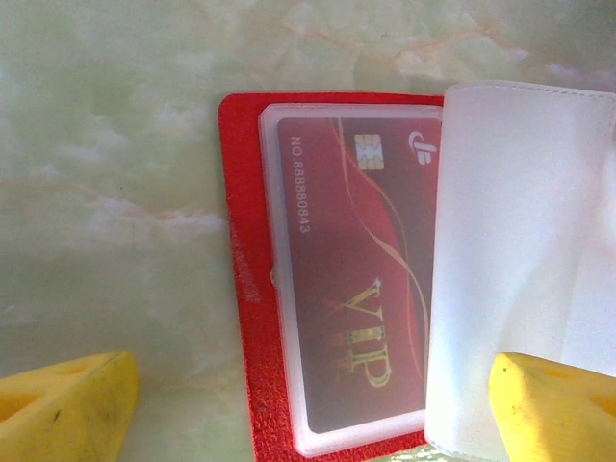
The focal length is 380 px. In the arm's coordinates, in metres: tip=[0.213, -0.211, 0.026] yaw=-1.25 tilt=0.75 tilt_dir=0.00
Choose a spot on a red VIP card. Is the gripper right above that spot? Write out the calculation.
Red VIP card: at (356, 279)
Spot straight below the gripper: (301, 344)
Error right in the image ≈ 0.015 m
Error up in the image ≈ 0.018 m
Image right, in the arm's axes = (cos(yaw), sin(yaw)) = (cos(-1.25), sin(-1.25)) = (0.315, -0.949)
Image up, in the arm's axes = (-sin(yaw), cos(yaw)) = (0.949, 0.315)
Move = error right × image right + error up × image up = 0.015 × (0.315, -0.949) + 0.018 × (0.949, 0.315) = (0.022, -0.009) m
Goal = tip + move = (0.213, -0.211) + (0.022, -0.009) = (0.235, -0.220) m
Length of the move = √(0.022² + (-0.009)²) = 0.024 m
Lined up (within 0.02 m)? 0.024 ≥ 0.02, so no
